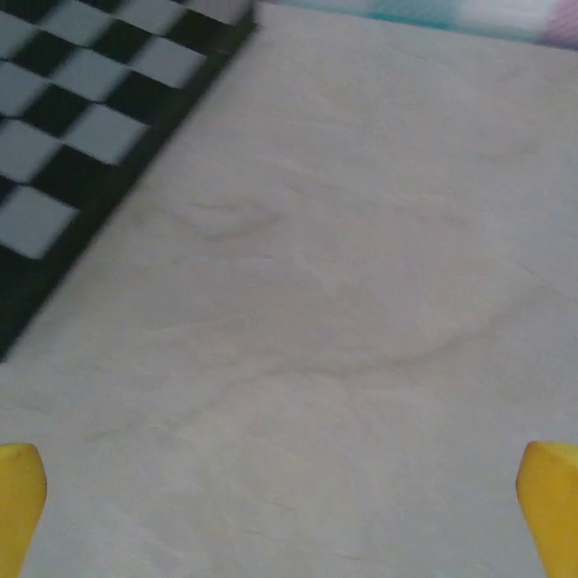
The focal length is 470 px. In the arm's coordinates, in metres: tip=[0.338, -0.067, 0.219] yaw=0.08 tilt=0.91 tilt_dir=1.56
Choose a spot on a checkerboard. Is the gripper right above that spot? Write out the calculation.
Checkerboard: at (31, 157)
Where the gripper would land: (239, 503)
Error right in the image ≈ -0.142 m
Error up in the image ≈ 0.205 m
Image right, in the arm's axes = (cos(yaw), sin(yaw)) = (cos(0.08), sin(0.08)) = (0.997, 0.080)
Image up, in the arm's axes = (-sin(yaw), cos(yaw)) = (-0.080, 0.997)
Move = error right × image right + error up × image up = -0.142 × (0.997, 0.080) + 0.205 × (-0.080, 0.997) = (-0.158, 0.193) m
Target = tip + move = (0.338, -0.067) + (-0.158, 0.193) = (0.180, 0.126) m
Distance to move = √((-0.158)² + 0.193²) = 0.249 m
Lined up (within 0.02 m)? 0.249 ≥ 0.02, so no
